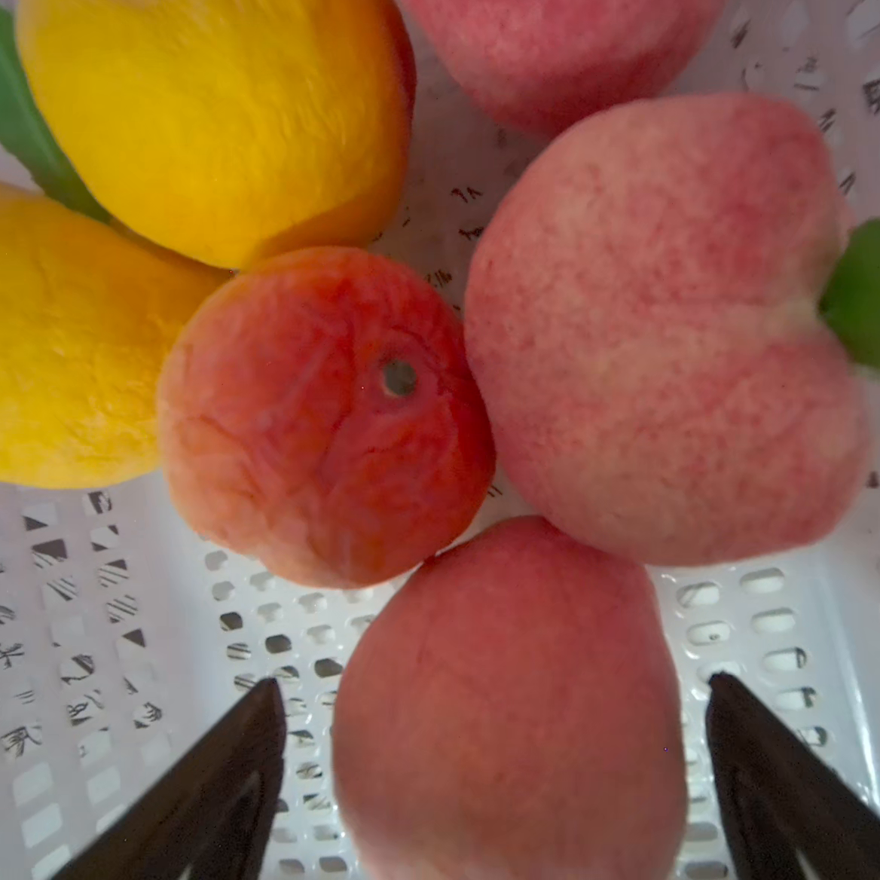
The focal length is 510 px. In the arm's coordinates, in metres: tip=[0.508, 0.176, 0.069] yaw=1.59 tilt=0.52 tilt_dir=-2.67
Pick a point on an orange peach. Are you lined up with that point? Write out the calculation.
Orange peach: at (508, 768)
Spot straight below the gripper: (497, 710)
Error right in the image ~ 0.005 m
Error up in the image ~ 0.001 m
Image right, in the arm's axes = (cos(yaw), sin(yaw)) = (cos(1.59), sin(1.59)) = (-0.019, 1.000)
Image up, in the arm's axes = (-sin(yaw), cos(yaw)) = (-1.000, -0.019)
Move = error right * image right + error up * image up = 0.005 * (-0.019, 1.000) + 0.001 * (-1.000, -0.019) = (-0.001, 0.005) m
Target = tip + move = (0.508, 0.176) + (-0.001, 0.005) = (0.507, 0.181) m
Length of the move = sqrt((-0.001)**2 + 0.005**2) = 0.005 m
Lined up (within 0.02 m)? 0.005 < 0.02, so yes
